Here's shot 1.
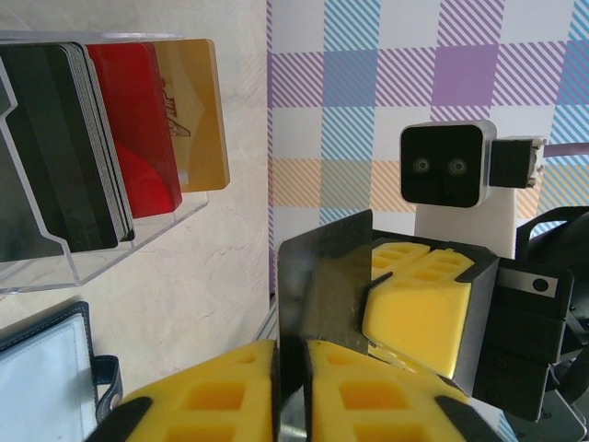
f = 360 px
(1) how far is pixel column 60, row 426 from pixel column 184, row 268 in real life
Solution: 6.4 inches
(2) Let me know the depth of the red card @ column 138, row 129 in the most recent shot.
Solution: Maybe 7.0 inches.
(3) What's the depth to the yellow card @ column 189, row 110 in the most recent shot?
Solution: Maybe 8.0 inches.
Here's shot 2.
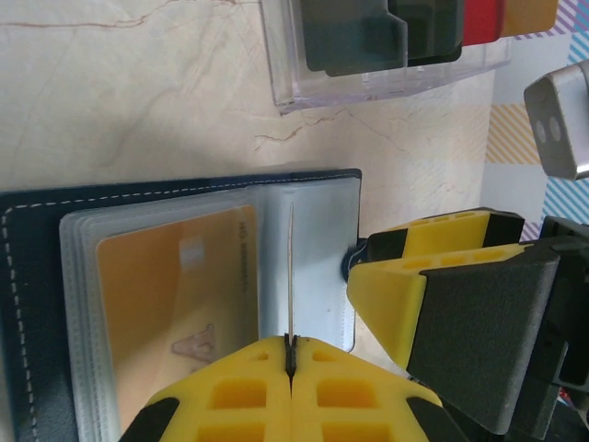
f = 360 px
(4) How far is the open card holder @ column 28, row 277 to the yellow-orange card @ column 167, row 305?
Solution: 1.3 inches or so.
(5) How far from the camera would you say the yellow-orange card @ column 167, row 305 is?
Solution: Maybe 4.0 inches.
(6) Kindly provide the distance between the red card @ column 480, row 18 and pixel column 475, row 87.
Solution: Just about 11.4 inches.
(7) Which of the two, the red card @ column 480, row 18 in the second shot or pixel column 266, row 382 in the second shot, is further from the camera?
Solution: The red card @ column 480, row 18 in the second shot is more distant.
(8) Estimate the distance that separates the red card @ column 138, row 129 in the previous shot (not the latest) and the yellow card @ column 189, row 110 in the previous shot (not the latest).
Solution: roughly 1.4 inches
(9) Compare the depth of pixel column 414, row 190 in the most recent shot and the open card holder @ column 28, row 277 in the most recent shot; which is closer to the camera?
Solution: The open card holder @ column 28, row 277 in the most recent shot, it seems.
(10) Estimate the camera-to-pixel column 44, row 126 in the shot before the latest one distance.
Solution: 5.6 inches from the camera.
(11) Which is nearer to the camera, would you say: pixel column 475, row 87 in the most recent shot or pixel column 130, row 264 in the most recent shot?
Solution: I'd say pixel column 130, row 264 in the most recent shot.
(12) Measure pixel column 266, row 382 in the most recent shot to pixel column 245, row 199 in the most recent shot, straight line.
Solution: Roughly 2.7 inches in a straight line.
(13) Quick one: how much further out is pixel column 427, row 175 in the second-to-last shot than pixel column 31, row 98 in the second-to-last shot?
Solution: That's about 2.1 inches.
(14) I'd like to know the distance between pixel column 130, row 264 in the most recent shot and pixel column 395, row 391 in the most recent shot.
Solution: Straight line: 2.6 inches.
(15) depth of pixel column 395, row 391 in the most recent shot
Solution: It's about 2.5 inches away.
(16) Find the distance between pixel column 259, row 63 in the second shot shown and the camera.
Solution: It's about 5.2 inches away.
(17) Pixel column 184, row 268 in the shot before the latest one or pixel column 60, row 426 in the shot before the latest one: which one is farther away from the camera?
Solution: The more distant is pixel column 184, row 268 in the shot before the latest one.
